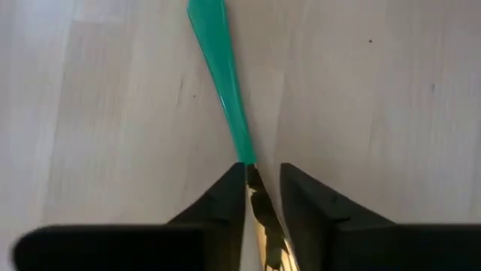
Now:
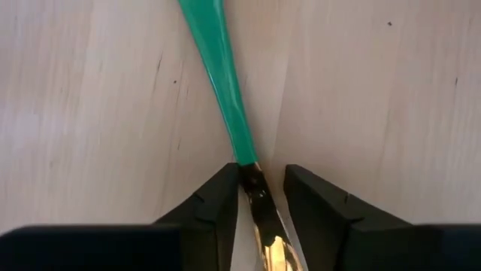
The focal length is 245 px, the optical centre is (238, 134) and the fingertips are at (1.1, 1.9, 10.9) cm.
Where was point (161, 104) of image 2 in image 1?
[183, 114]
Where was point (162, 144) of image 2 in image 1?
[185, 147]
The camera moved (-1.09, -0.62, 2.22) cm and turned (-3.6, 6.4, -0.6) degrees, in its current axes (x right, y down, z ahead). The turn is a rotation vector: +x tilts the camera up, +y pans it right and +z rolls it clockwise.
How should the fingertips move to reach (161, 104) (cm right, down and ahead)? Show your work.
Same point in image 1: (183, 114)
Lens distortion: small
With the camera's turn undone = (183, 114) rotated by (3.6, -6.4, 0.6) degrees = (153, 97)
Shift in x = 153 - 161 = -8 px, too small to triangulate
Depth by eye ≈ 10.0 cm
Right of the camera = (x - centre x) * depth / focal length = (161 - 238) * 10.0 / 245 = -3.1 cm
Down from the camera = (y - centre y) * depth / focal length = (104 - 134) * 10.0 / 245 = -1.2 cm
Offset = (right, down, depth) - fingertips = (-3.1, -1.2, 10.0) - (1.1, 1.9, 10.9) = (-4.2, -3.1, -0.9) cm
If I closed now, would that point be between the fingertips? no
